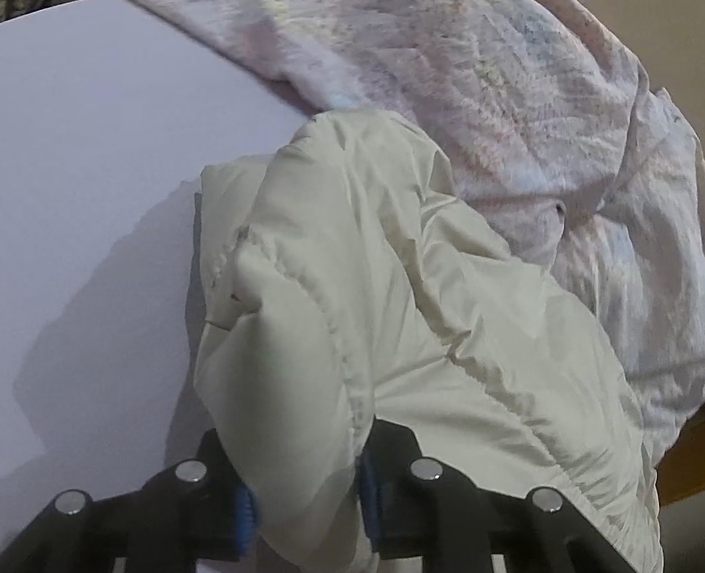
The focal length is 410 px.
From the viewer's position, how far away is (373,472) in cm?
7.9

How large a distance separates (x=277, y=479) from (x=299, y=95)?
1.194ft

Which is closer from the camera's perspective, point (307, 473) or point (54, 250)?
point (307, 473)

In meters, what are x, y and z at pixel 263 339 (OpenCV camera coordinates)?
(-0.017, 0.010, 0.076)

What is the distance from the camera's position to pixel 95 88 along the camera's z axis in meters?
0.208

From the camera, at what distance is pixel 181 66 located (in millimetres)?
277

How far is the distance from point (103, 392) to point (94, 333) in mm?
27

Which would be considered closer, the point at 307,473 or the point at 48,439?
the point at 307,473

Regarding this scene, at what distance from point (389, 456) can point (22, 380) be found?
14.4cm

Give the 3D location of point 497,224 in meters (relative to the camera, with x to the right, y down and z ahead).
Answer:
(0.160, -0.068, 0.419)

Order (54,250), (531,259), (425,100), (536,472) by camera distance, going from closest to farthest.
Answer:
(54,250) → (536,472) → (425,100) → (531,259)

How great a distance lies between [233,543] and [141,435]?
0.357 ft

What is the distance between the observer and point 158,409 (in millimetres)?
154

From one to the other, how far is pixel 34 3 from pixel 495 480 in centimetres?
91.2

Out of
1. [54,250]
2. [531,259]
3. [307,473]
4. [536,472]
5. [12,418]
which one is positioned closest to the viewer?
[307,473]

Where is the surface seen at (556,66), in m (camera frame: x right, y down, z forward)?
(0.228, -0.237, 0.350)

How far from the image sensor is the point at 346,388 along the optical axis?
0.089 meters

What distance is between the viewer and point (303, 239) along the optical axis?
3.53 inches

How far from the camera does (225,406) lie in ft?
0.261

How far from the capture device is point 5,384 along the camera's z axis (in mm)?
112

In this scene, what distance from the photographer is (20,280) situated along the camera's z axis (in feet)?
0.438

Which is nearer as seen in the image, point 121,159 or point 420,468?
point 420,468

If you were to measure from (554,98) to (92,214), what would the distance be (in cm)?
44.0
